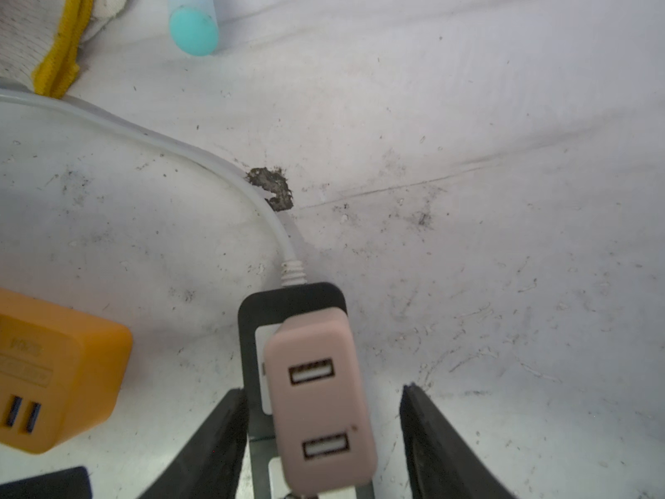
Along where the gripper points, the separation between its tips and the orange USB strip seen at [25, 366] is 2.9 cm.
Of the black power strip seen at [285, 302] and the pink two-port USB plug seen at [316, 402], the one the claw is nearest to is the pink two-port USB plug.
To bring the tool in line with the orange USB strip seen at [25, 366], nudge it left.
